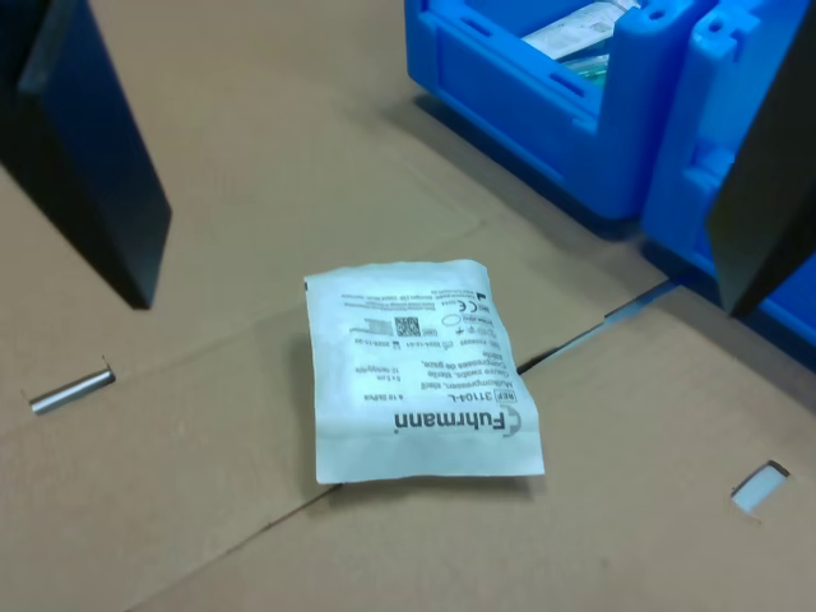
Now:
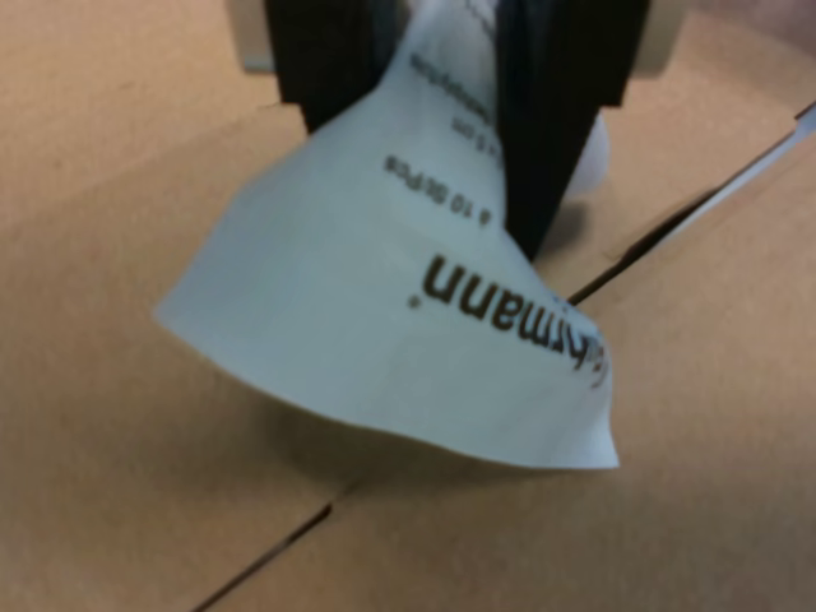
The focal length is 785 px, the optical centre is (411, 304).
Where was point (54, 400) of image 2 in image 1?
[253, 410]
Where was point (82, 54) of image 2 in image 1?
[251, 249]
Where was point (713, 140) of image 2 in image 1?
[558, 322]
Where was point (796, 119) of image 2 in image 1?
[605, 316]
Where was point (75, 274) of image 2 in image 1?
[257, 358]
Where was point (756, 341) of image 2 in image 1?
[556, 415]
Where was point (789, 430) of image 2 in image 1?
[561, 452]
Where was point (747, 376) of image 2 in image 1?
[549, 430]
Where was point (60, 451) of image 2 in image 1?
[257, 430]
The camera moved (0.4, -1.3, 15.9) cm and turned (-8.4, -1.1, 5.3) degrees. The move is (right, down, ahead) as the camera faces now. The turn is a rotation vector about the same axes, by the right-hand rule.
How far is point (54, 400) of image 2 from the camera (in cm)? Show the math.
Same point in image 1: (253, 410)
Lens distortion: small
Corrected for the turn = (253, 410) rotated by (8.4, 1.1, -5.3) degrees = (275, 307)
Disparity in x = 275 - 54 = 221 px
Pixels from centre = 275 - 411 = -136 px
Depth = (focal length × move right - pixels from centre × move ahead) / disparity = (785 × 0.4 - (-136) × 15.9) / 221 = (314 - (-2162.4)) / 221 = 2476.4 / 221 = 11.2 cm
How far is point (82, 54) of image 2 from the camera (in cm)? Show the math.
Same point in image 1: (251, 249)
Lens distortion: small
Corrected for the turn = (251, 249) rotated by (8.4, 1.1, -5.3) degrees = (254, 147)
Disparity in x = 254 - 82 = 172 px
Pixels from centre = 254 - 411 = -157 px
Depth = (focal length × move right - pixels from centre × move ahead) / disparity = (785 × 0.4 - (-157) × 15.9) / 172 = (314 - (-2496.3)) / 172 = 2810.3 / 172 = 16.3 cm
